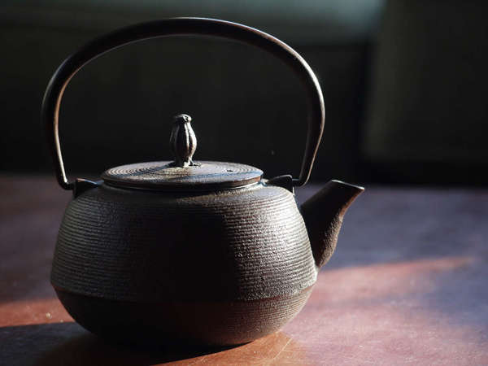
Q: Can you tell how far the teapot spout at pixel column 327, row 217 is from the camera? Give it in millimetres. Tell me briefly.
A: 662 millimeters or so.
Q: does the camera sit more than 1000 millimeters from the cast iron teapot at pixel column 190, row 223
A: no
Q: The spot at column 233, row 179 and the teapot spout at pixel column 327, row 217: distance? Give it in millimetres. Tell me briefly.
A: About 81 millimeters, straight-line.
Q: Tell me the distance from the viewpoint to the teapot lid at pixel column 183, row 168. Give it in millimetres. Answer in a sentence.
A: It's 629 millimeters away.
